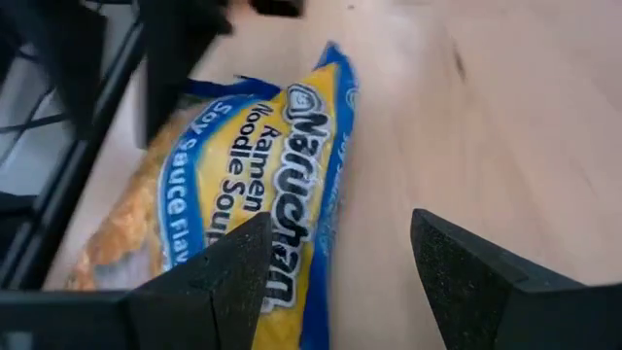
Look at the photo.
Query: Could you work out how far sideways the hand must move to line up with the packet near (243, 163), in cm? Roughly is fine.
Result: 4 centimetres left
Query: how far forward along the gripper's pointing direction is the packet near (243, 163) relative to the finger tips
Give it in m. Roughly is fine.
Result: 0.02 metres
